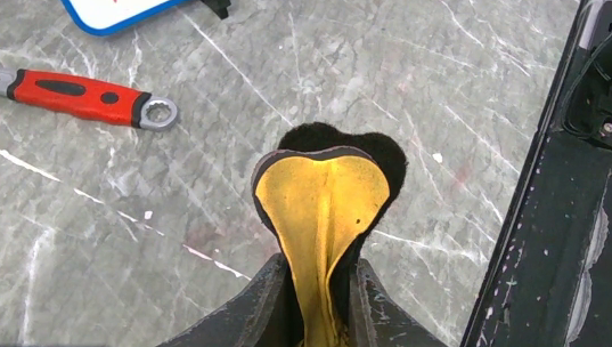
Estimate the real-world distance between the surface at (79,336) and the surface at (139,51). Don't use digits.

twenty-five centimetres

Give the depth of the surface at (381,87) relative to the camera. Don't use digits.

forty-six centimetres

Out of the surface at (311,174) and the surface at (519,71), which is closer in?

the surface at (311,174)

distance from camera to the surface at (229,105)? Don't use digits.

forty-four centimetres

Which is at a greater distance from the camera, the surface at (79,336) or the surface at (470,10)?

the surface at (470,10)

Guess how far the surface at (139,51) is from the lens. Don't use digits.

forty-seven centimetres

